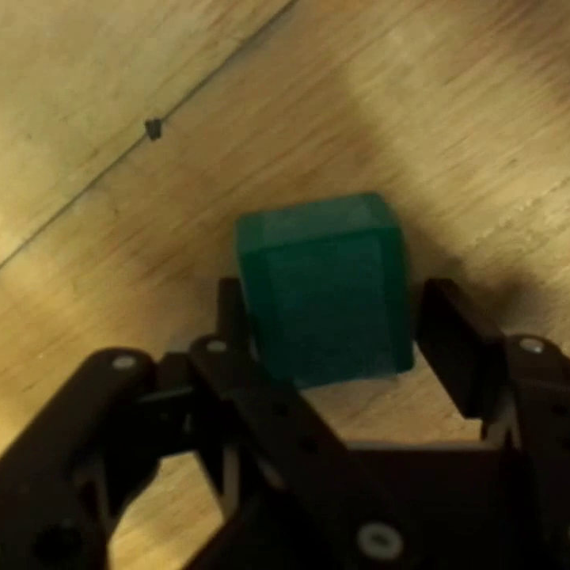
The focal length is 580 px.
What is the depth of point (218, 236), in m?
0.171
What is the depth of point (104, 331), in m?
0.184
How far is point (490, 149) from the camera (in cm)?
15.8
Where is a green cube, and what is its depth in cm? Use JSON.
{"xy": [328, 305], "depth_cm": 14.7}
